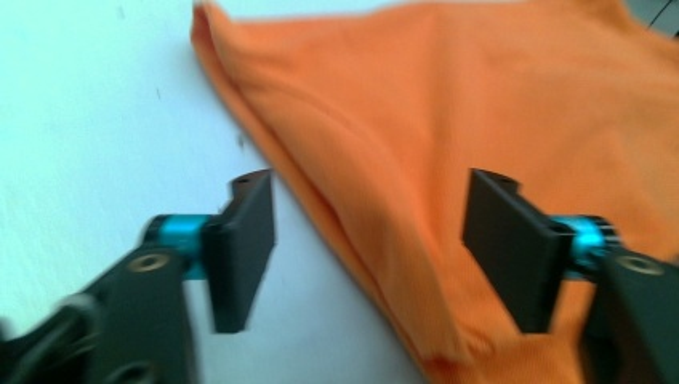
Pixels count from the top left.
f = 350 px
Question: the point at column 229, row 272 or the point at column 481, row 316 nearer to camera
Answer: point at column 229, row 272

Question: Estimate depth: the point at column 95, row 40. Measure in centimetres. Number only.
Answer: 21.1

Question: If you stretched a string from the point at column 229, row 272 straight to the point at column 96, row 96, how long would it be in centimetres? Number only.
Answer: 16.0

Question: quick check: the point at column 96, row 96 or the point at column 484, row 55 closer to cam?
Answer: point at column 96, row 96

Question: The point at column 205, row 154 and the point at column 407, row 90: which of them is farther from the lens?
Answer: point at column 407, row 90

